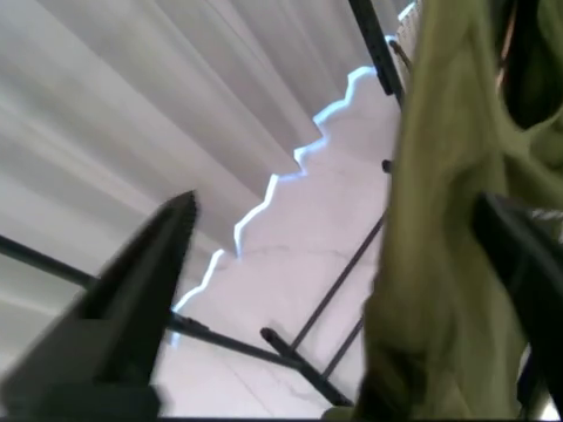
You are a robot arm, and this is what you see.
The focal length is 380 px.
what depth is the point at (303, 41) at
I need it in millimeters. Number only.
1406
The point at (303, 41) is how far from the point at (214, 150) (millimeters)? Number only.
527
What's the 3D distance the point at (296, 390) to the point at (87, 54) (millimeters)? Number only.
1096
